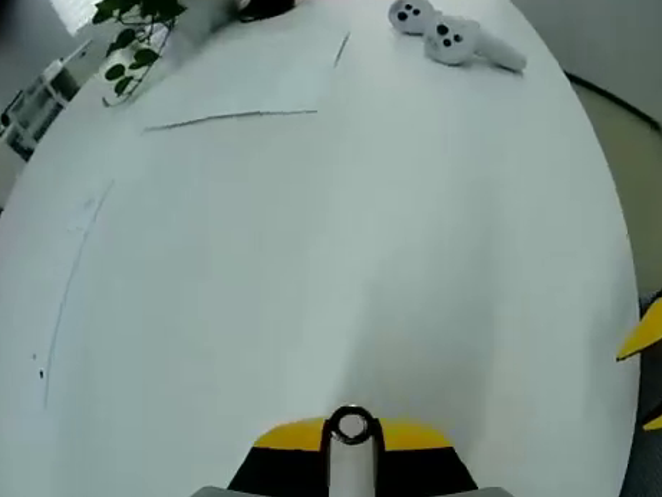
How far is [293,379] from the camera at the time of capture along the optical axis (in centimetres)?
18.3

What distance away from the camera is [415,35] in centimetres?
35.5

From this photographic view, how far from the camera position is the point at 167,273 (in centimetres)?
23.4

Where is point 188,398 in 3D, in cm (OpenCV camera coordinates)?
(-10.7, 10.7, 18.6)

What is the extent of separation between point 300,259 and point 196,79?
36.5 cm

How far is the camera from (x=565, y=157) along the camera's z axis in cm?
23.0

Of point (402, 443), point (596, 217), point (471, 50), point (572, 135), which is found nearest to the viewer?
point (402, 443)

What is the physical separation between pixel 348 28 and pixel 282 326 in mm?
447

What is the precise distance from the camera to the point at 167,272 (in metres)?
0.235

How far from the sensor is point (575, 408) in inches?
5.50

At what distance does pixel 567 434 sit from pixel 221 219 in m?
0.322

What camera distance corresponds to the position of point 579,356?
0.155 metres

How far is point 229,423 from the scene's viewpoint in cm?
17.5

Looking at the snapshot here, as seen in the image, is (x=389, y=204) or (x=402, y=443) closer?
(x=402, y=443)

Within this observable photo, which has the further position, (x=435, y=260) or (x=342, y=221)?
(x=342, y=221)

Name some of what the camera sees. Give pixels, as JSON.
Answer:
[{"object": "washer", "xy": [351, 428]}]

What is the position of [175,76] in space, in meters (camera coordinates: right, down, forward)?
(-0.263, -0.299, 0.407)

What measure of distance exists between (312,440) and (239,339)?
0.426 ft
